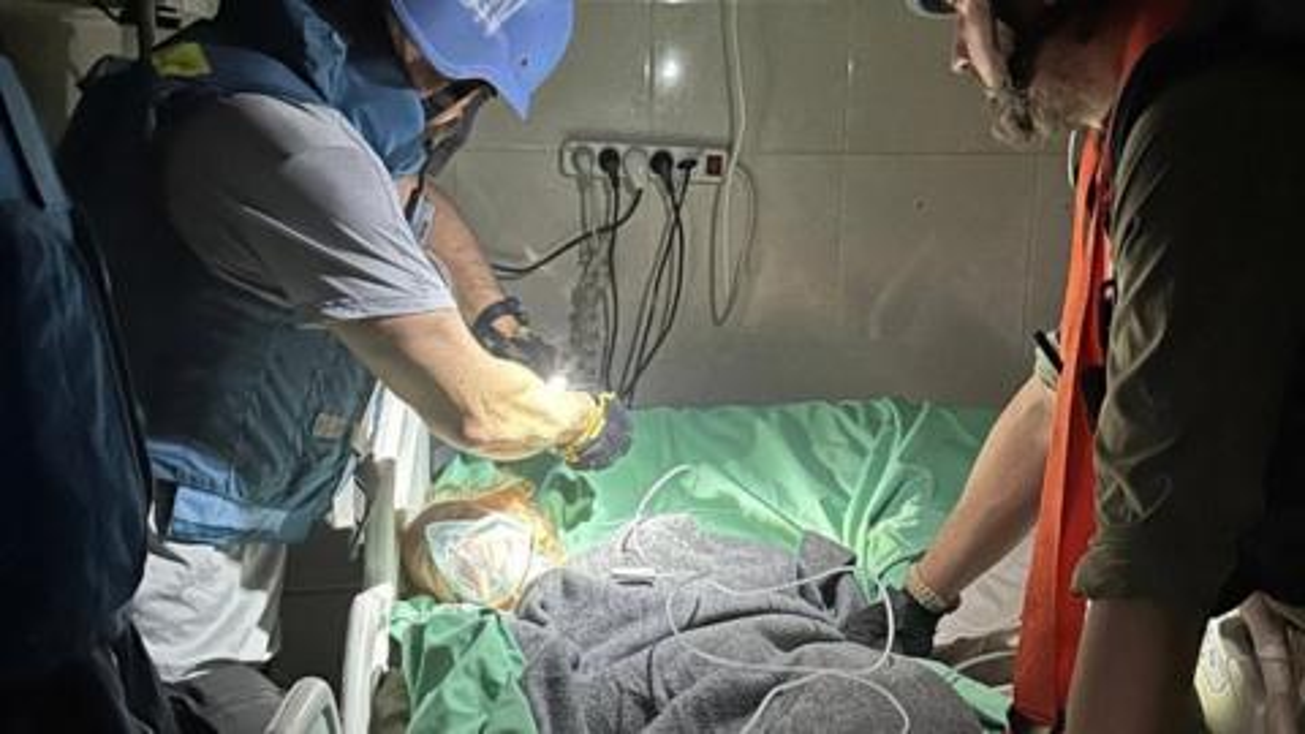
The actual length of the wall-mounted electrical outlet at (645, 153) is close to 0.32 m.
